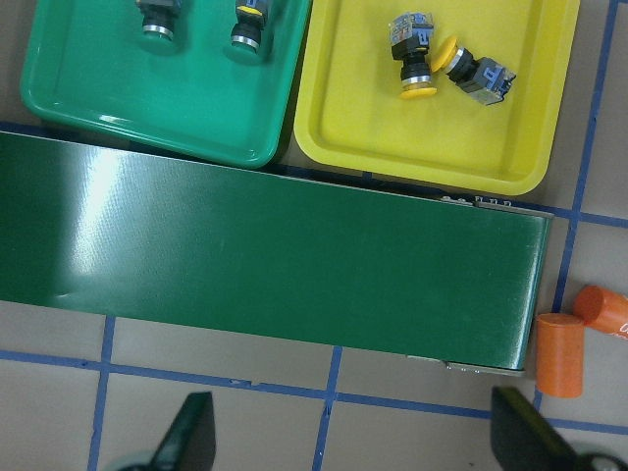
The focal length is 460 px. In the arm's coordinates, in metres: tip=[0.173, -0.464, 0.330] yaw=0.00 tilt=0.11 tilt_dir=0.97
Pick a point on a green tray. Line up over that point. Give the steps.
Green tray: at (206, 98)
Where the gripper would land: (312, 291)
Error right in the picture ≈ -0.102 m
Error up in the picture ≈ 0.195 m
Picture right, in the arm's axes = (cos(yaw), sin(yaw)) = (cos(0.00), sin(0.00)) = (1.000, 0.000)
Picture up, in the arm's axes = (-sin(yaw), cos(yaw)) = (0.000, 1.000)
Move = error right × picture right + error up × picture up = -0.102 × (1.000, 0.000) + 0.195 × (0.000, 1.000) = (-0.102, 0.195) m
Target = tip + move = (0.173, -0.464) + (-0.102, 0.195) = (0.071, -0.269) m
Distance to move = √((-0.102)² + 0.195²) = 0.220 m
Lined up before the move (within 0.02 m)? 0.220 ≥ 0.02, so no
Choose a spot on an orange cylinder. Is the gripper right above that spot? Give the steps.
Orange cylinder: at (559, 331)
Where the gripper would land: (312, 291)
Error right in the picture ≈ 0.259 m
Error up in the picture ≈ -0.054 m
Picture right, in the arm's axes = (cos(yaw), sin(yaw)) = (cos(0.00), sin(0.00)) = (1.000, 0.000)
Picture up, in the arm's axes = (-sin(yaw), cos(yaw)) = (0.000, 1.000)
Move = error right × picture right + error up × picture up = 0.259 × (1.000, 0.000) + (-0.054) × (0.000, 1.000) = (0.259, -0.054) m
Target = tip + move = (0.173, -0.464) + (0.259, -0.054) = (0.432, -0.518) m
Distance to move = √(0.259² + (-0.054)²) = 0.265 m
Lined up (within 0.02 m)? 0.265 ≥ 0.02, so no
